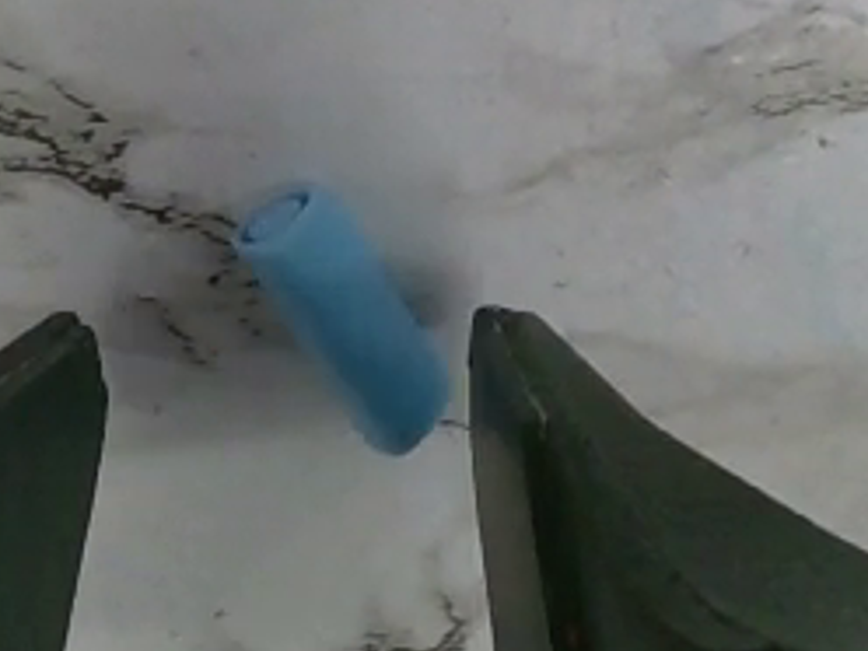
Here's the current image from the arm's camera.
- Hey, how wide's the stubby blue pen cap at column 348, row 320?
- 0.5 inches.
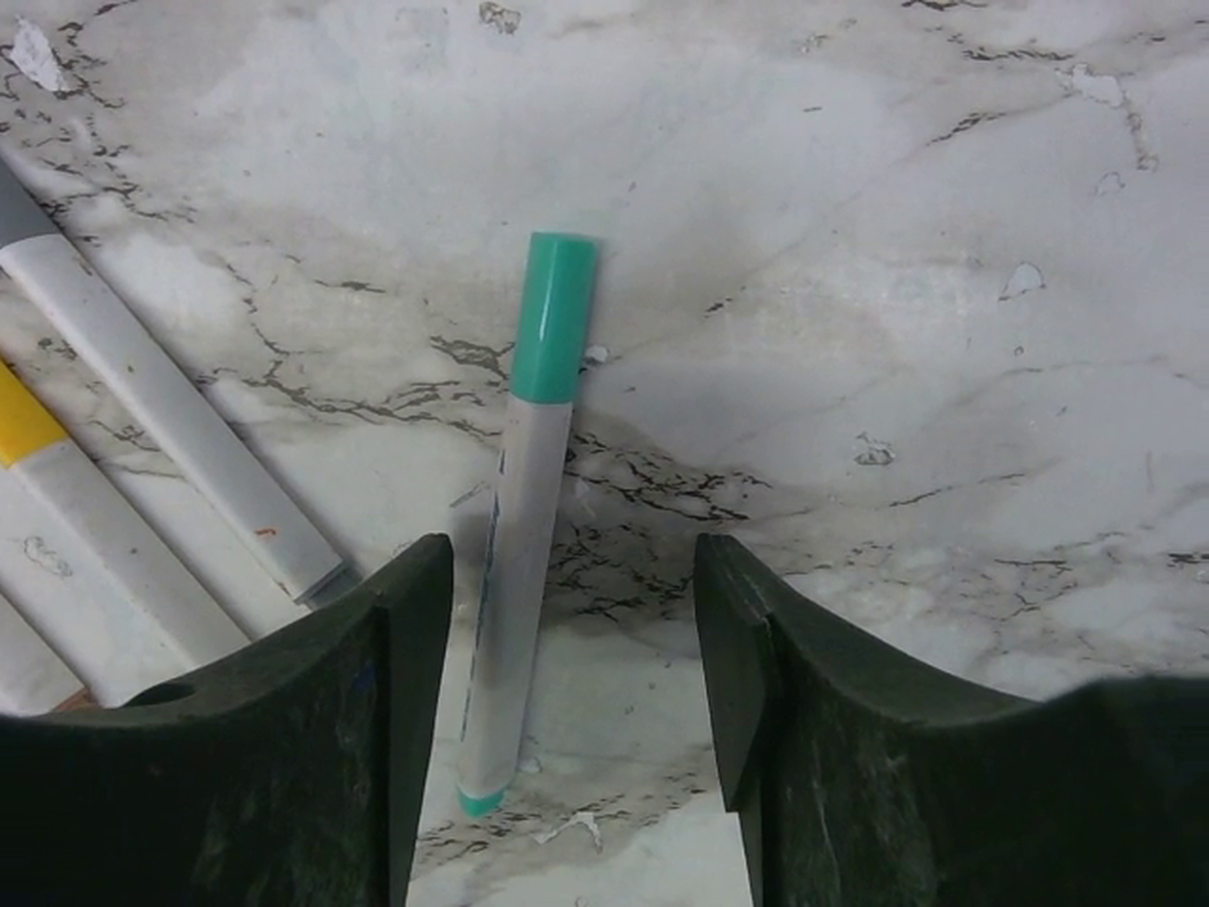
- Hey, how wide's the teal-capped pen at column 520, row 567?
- 0.5 inches.
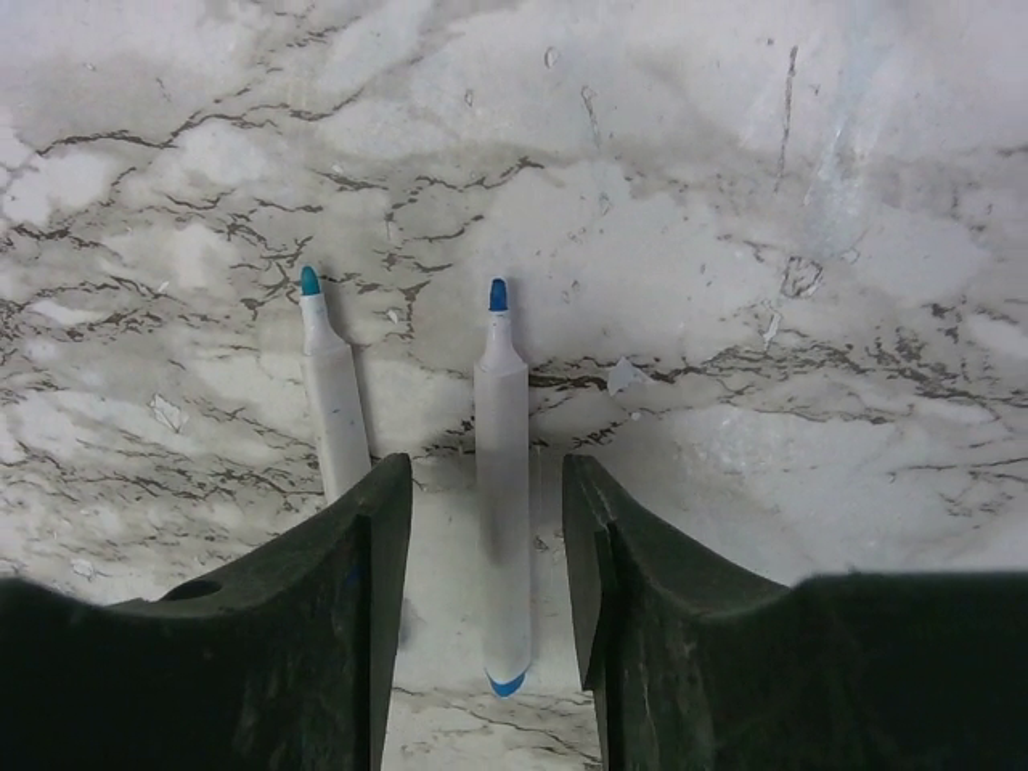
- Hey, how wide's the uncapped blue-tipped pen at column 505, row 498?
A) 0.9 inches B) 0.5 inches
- B)
